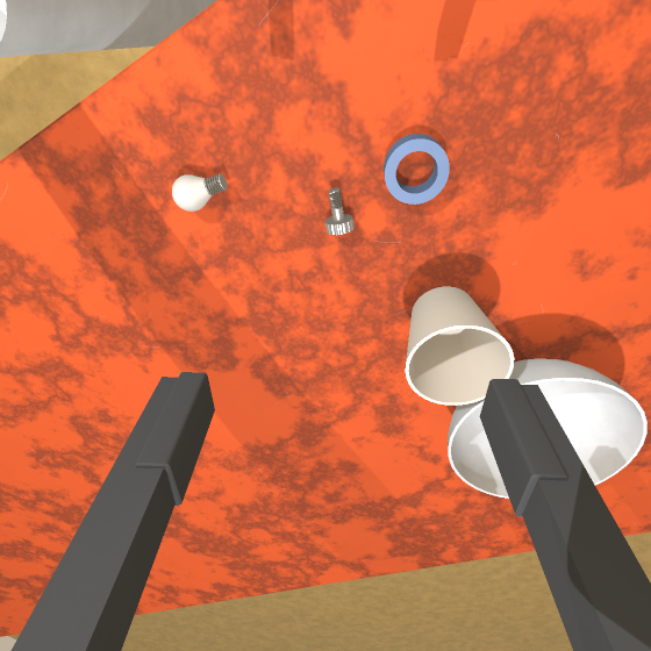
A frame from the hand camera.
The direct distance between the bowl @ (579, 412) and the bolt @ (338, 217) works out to 34 cm.
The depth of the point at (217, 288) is 42 cm.
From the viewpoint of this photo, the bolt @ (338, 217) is 35 cm away.
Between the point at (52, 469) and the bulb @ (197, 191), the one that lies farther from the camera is the point at (52, 469).
